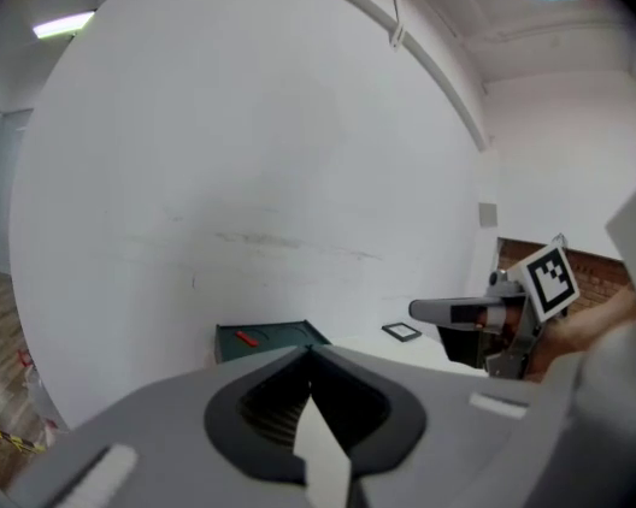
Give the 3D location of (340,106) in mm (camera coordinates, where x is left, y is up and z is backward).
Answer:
(-69, 417, -436)

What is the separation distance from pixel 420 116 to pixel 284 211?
76.3 centimetres

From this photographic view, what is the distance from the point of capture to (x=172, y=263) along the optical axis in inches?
11.89

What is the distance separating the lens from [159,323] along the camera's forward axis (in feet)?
0.96

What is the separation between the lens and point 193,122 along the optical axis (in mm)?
274

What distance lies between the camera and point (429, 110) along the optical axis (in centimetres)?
67.3

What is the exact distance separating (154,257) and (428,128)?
42.53 inches

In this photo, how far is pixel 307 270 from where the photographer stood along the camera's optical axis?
0.47 meters

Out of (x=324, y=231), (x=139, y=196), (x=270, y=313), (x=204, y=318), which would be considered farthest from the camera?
(x=324, y=231)

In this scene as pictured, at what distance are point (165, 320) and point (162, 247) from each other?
16.2 cm

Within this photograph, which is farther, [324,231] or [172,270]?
[324,231]

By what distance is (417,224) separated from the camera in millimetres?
698

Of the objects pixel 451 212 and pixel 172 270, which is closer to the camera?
pixel 172 270

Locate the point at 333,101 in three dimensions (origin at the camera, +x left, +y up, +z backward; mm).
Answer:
(-49, 422, -422)

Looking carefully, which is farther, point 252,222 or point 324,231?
point 324,231

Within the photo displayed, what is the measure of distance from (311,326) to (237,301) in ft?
0.65

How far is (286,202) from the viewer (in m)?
0.41

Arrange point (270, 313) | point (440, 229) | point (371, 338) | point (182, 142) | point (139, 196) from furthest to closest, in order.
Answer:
point (440, 229) > point (371, 338) > point (270, 313) > point (182, 142) > point (139, 196)

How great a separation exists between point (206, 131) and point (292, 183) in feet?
0.72

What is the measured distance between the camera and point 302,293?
47.2 centimetres

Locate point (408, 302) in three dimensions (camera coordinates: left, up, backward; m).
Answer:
(-0.411, -0.216, -0.763)

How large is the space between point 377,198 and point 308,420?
602mm

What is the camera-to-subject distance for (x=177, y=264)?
12.11 inches
